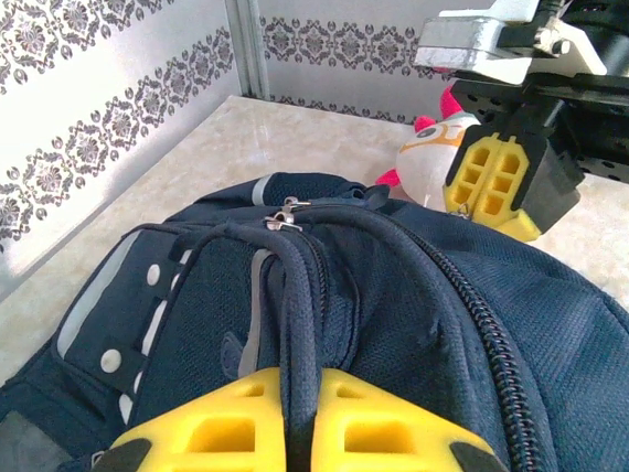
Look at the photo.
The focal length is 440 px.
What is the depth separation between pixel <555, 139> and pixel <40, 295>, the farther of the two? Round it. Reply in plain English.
Depth-wise, pixel <40, 295> exceeds pixel <555, 139> by 8in.
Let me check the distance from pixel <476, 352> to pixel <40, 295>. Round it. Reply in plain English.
The 3D distance between pixel <476, 352> and pixel <40, 295> comes to 19in.
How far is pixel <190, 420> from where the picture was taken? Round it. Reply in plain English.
The camera depth at pixel <190, 420> is 3in.
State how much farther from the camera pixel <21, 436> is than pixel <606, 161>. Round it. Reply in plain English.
Pixel <21, 436> is farther from the camera than pixel <606, 161> by 2in.
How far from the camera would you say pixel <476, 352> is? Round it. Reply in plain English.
Judging by eye, pixel <476, 352> is 4in from the camera.
